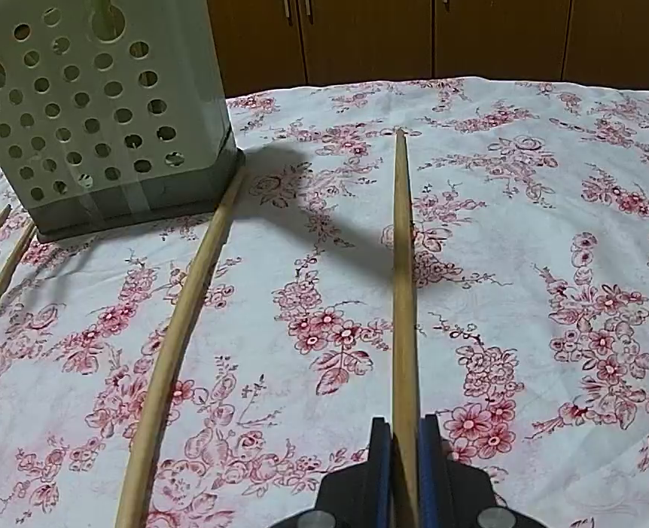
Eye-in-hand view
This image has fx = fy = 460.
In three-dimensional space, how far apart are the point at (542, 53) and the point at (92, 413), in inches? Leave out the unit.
58.1
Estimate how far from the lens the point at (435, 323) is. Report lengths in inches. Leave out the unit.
6.2
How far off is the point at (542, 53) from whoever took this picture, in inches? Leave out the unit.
47.7
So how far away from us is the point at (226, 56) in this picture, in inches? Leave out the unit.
50.7
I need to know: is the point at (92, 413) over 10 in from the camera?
No
